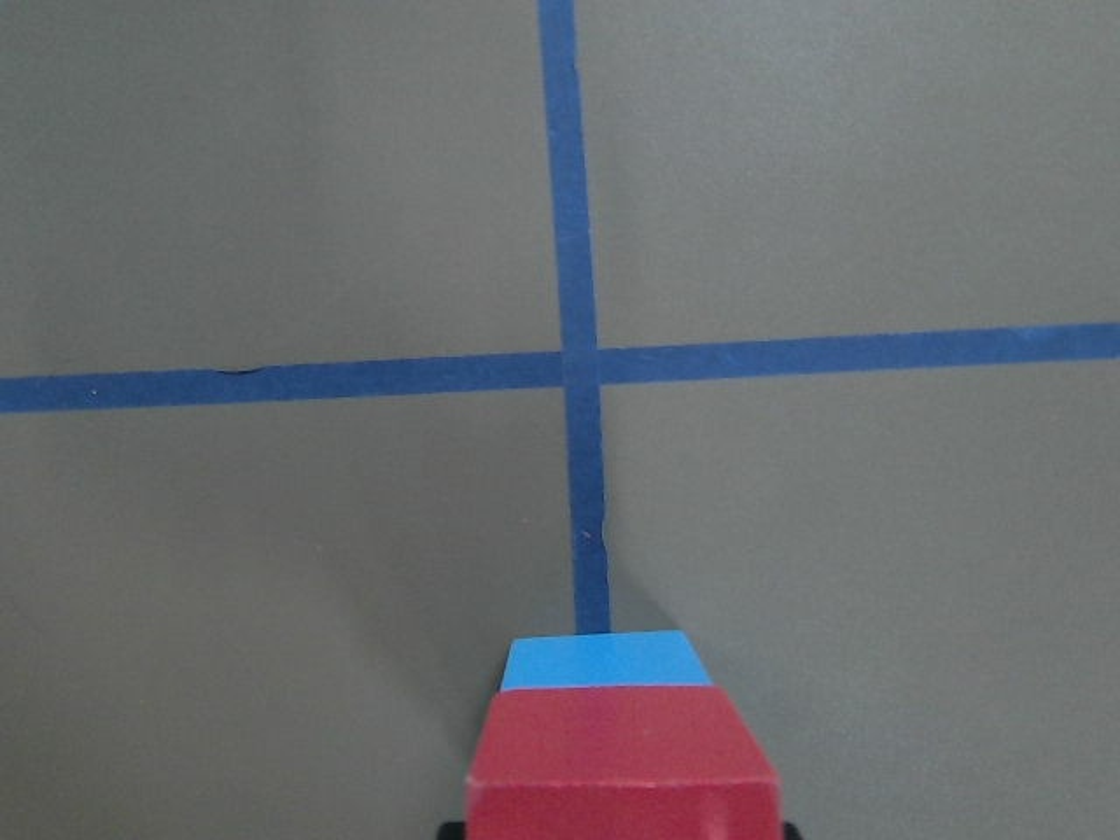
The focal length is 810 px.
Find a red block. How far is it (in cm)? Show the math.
Pixel: (662, 762)
Edge pixels: (473, 763), (769, 763)
Apparent size = 769 − 473 = 296 px
True size ≈ 5.2 cm
Depth = focal length × true size / apparent size = 810 × 5.2 / 296 = 14.2 cm
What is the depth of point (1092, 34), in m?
0.22
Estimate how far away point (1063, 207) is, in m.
0.23
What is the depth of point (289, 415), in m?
0.23
